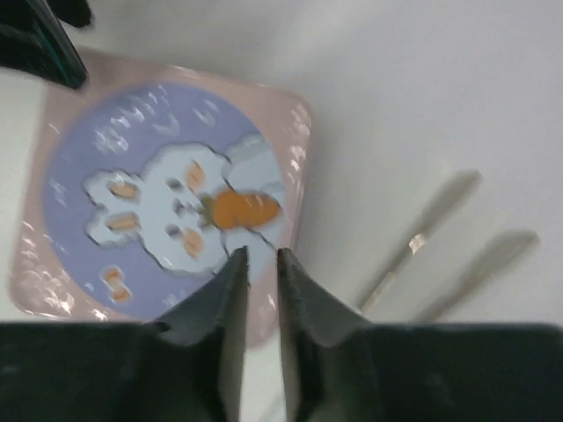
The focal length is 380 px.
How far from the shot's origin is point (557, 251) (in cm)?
35.1

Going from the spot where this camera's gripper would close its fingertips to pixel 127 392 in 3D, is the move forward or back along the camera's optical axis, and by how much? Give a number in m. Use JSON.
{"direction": "back", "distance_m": 0.116}

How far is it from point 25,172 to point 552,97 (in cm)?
45.9

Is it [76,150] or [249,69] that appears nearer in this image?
[76,150]

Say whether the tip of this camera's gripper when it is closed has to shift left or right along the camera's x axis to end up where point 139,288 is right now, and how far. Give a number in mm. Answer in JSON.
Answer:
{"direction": "left", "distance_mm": 86}

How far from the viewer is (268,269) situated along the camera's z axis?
0.252 m

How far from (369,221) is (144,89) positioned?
20.6 centimetres

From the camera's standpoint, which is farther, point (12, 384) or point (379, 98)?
point (379, 98)

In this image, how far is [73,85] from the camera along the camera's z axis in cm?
20.3

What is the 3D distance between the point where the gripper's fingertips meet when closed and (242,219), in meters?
0.107

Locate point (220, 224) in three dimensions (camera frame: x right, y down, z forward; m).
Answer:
(-0.041, 0.009, 0.253)

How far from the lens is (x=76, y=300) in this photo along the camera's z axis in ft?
0.802

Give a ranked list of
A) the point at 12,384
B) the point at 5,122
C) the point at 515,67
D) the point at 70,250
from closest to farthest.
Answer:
the point at 12,384, the point at 70,250, the point at 5,122, the point at 515,67

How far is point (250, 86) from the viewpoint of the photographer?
25.8 centimetres

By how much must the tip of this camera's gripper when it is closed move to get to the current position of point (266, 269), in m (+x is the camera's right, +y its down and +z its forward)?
(-0.002, 0.021, 0.103)

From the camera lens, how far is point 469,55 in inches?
13.39

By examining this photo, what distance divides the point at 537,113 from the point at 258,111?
26.3 centimetres

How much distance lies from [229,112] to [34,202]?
14.2 centimetres

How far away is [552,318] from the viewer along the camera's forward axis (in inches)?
13.83

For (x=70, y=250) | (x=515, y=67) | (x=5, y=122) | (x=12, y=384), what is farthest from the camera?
(x=515, y=67)

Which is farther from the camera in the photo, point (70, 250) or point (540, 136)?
point (540, 136)

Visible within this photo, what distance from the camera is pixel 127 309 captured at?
0.803 ft

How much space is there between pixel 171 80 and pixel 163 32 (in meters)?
0.083

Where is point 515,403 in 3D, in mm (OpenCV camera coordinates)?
(19, 15, 31)

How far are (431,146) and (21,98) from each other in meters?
0.343

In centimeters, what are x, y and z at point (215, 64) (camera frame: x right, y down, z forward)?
(-5.5, -12.1, 31.3)

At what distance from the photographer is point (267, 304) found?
0.827 feet
